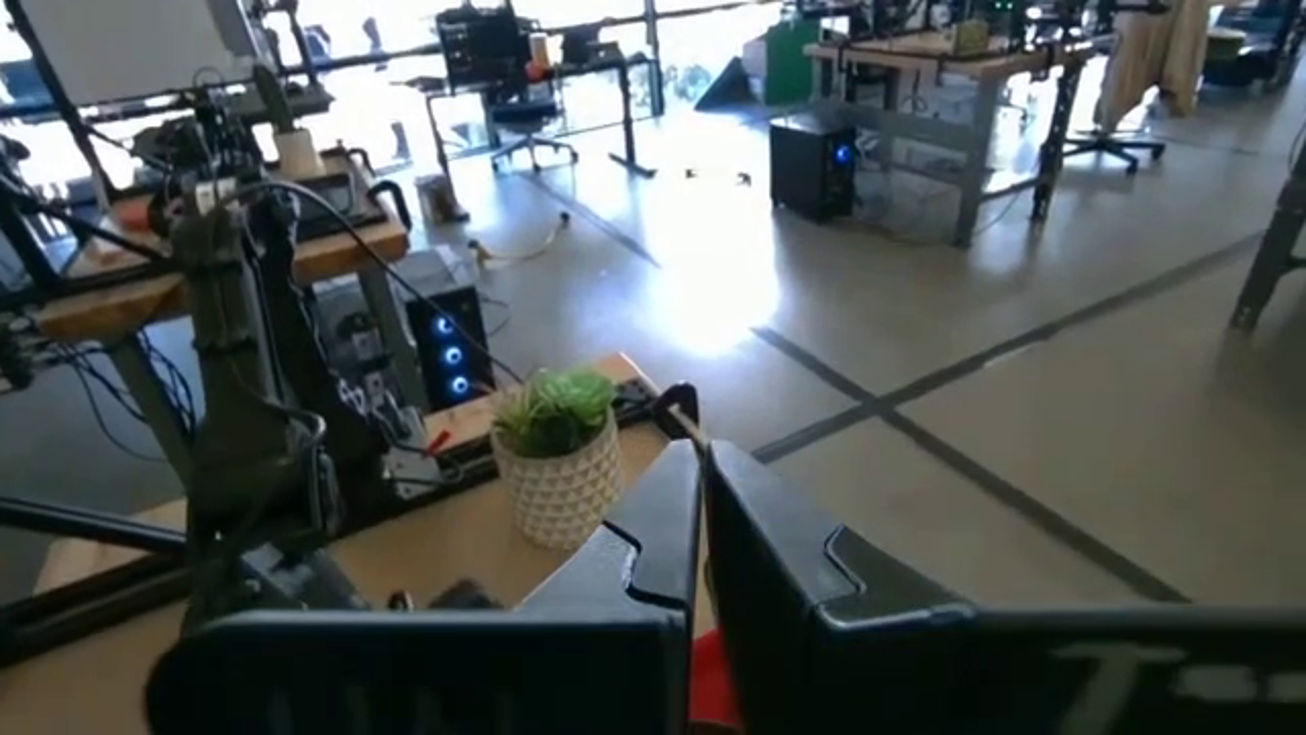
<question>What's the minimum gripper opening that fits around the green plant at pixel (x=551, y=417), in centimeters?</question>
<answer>11.7 centimeters</answer>
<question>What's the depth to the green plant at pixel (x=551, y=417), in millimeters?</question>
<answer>678 millimeters</answer>
